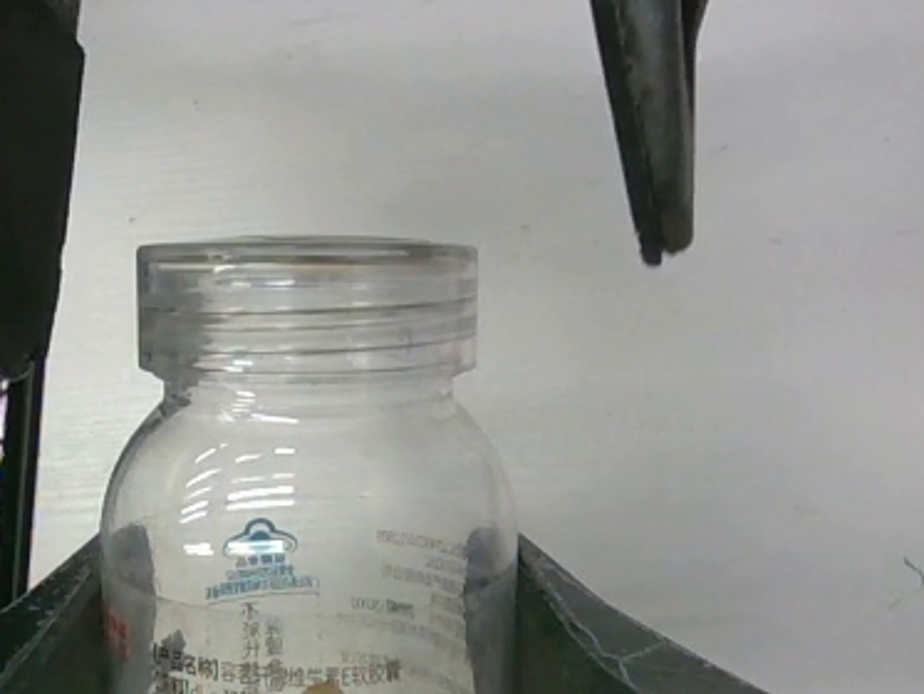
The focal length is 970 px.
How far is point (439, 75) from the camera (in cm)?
39.3
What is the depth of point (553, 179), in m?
0.371
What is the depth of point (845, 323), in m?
0.337
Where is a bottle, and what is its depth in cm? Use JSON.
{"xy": [308, 519], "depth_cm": 9.9}
